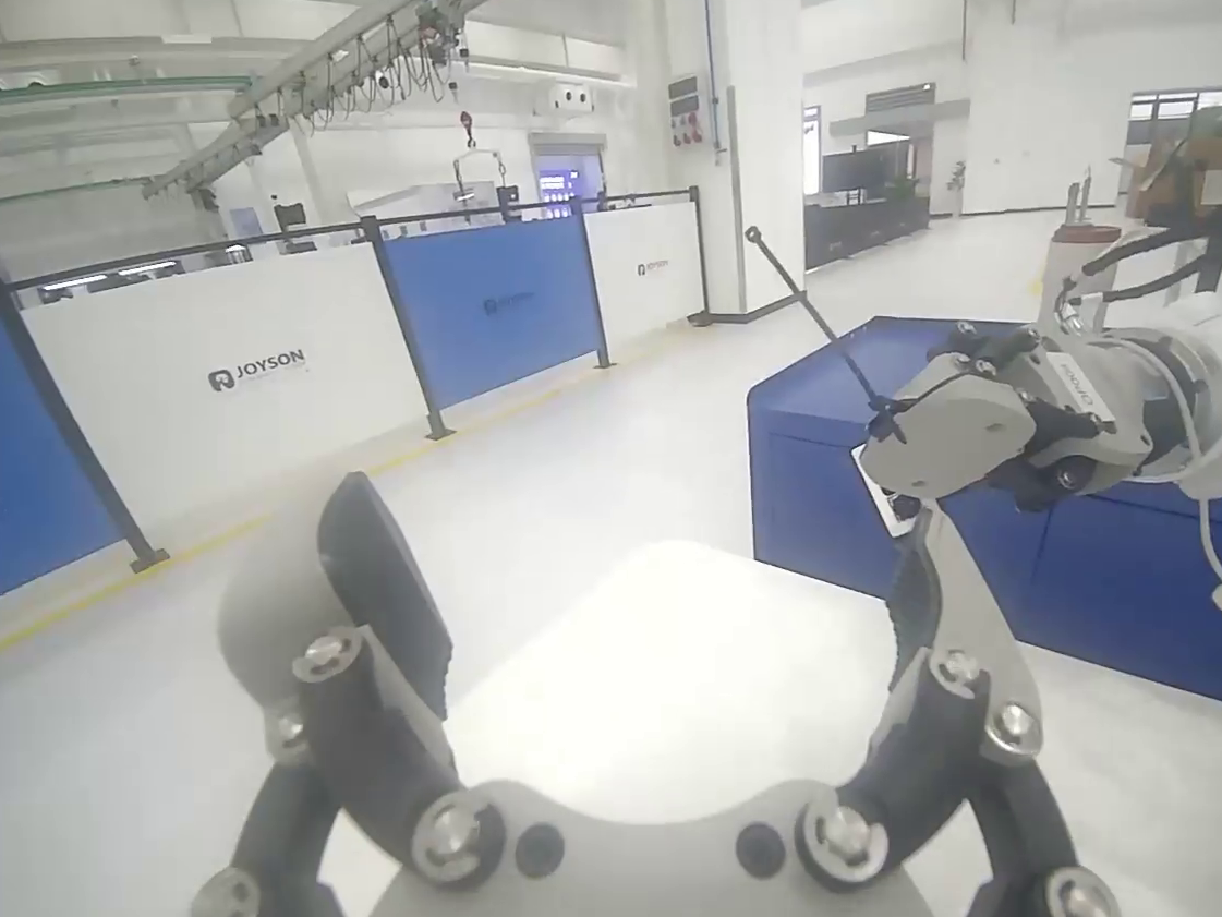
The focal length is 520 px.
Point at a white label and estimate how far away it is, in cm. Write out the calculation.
Pixel: (1081, 391)
Edge pixels: (1052, 352), (1099, 418)
Apparent size = √((1099 − 1052)² + (418 − 352)²) = 81 px
True size ≈ 3.3 cm
Distance = focal length × true size / apparent size = 520 × 3.3 / 81 = 21.2 cm
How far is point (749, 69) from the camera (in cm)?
403.1
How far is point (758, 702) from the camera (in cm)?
41.4
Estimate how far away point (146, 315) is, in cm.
198.4
